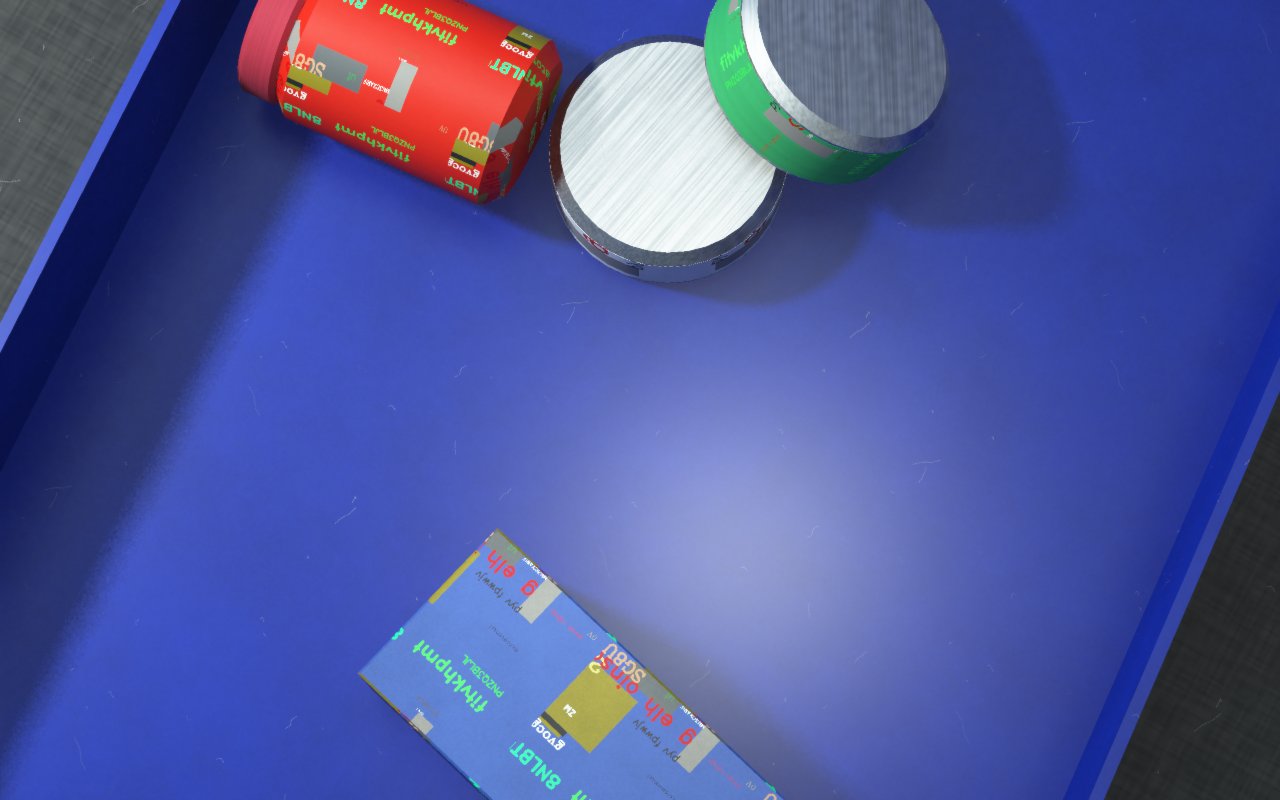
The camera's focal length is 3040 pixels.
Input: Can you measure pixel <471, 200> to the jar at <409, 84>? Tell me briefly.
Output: Approximately 0.050 meters.
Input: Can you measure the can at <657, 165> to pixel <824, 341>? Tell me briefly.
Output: Approximately 0.090 meters.
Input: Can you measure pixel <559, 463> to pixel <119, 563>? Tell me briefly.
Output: Approximately 0.160 meters.
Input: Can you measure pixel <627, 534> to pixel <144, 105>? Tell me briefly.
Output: Approximately 0.227 meters.
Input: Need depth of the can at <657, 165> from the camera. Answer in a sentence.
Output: I'd estimate 1.072 meters.
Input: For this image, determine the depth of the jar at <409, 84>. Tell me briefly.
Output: 1.049 meters, roughly.
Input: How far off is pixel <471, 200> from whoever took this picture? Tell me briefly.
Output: Somewhere near 1.074 meters.
